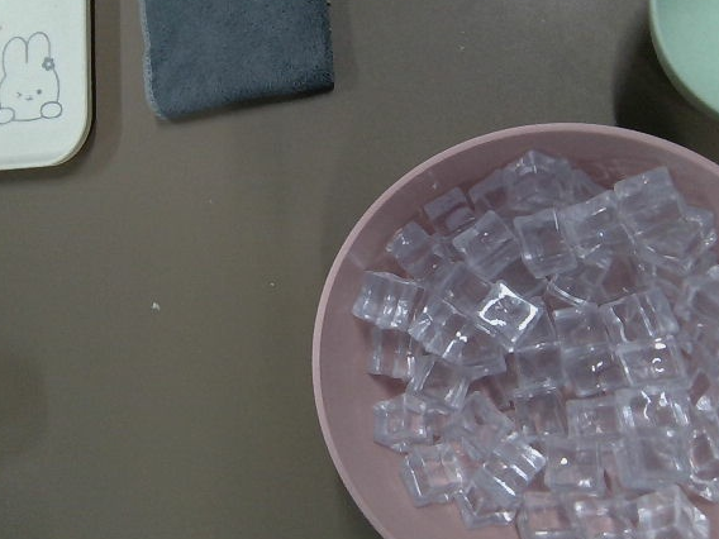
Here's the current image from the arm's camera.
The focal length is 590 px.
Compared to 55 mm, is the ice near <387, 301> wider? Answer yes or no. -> no
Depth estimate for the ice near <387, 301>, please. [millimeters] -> Around 284 mm.
